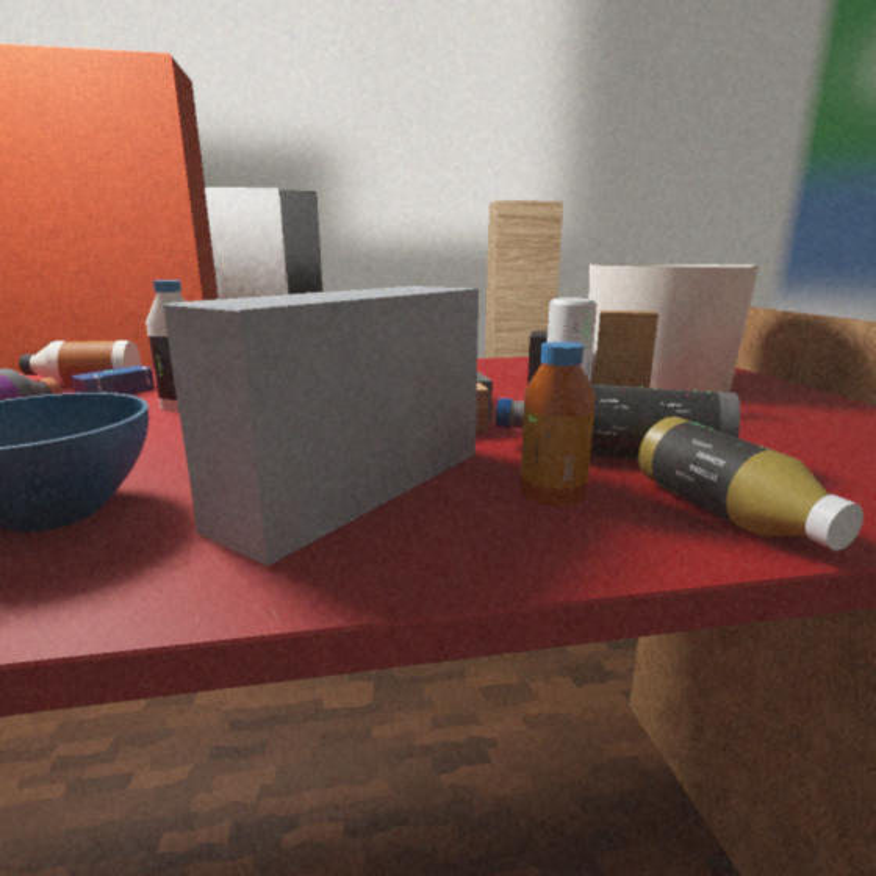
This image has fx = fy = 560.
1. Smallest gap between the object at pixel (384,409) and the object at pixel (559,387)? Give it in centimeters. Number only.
7.1
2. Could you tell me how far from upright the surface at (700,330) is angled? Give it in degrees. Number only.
3
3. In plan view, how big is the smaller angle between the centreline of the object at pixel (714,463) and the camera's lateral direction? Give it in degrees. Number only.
70
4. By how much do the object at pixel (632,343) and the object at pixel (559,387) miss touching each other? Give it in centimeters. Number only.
26.0
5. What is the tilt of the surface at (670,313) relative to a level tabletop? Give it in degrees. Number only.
87
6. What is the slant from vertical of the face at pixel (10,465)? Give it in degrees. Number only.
10
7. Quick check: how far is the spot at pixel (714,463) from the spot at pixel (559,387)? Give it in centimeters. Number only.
11.9
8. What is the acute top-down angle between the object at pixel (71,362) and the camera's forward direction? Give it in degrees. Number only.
82
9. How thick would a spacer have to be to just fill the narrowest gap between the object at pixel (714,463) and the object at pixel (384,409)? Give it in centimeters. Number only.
14.9
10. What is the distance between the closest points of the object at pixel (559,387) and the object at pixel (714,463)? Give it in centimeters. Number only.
4.6
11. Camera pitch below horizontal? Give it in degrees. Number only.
18
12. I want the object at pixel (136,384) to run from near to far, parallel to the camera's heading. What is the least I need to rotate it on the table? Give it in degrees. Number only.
33
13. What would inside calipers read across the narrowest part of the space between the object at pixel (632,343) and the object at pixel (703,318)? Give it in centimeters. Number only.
4.3
